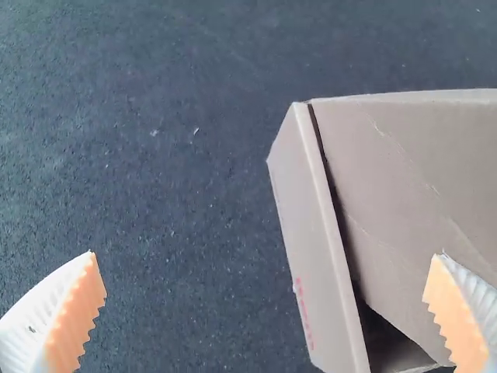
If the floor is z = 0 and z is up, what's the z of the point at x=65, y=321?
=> approximately 14 centimetres
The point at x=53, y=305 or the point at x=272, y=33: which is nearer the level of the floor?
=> the point at x=272, y=33
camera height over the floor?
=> approximately 25 centimetres
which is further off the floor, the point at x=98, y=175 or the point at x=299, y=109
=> the point at x=299, y=109
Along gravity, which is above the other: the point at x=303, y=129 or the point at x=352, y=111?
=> the point at x=352, y=111
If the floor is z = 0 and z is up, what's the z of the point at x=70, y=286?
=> approximately 13 centimetres
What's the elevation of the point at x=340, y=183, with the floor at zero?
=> approximately 9 centimetres
